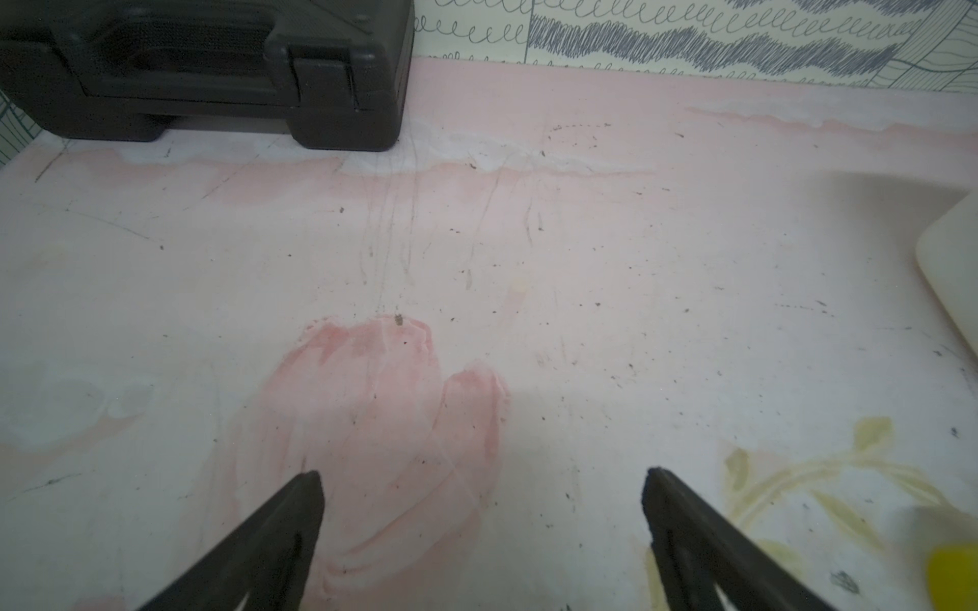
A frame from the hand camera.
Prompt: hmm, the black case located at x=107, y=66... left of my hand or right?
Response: For the black case located at x=107, y=66, it's left.

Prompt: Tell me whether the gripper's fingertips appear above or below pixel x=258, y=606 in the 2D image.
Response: The gripper's fingertips appear above pixel x=258, y=606 in the 2D image.

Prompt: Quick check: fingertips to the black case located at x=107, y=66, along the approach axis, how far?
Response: It's 0.172 meters.

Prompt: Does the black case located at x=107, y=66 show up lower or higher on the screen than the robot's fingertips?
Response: The black case located at x=107, y=66 is higher in the shot.

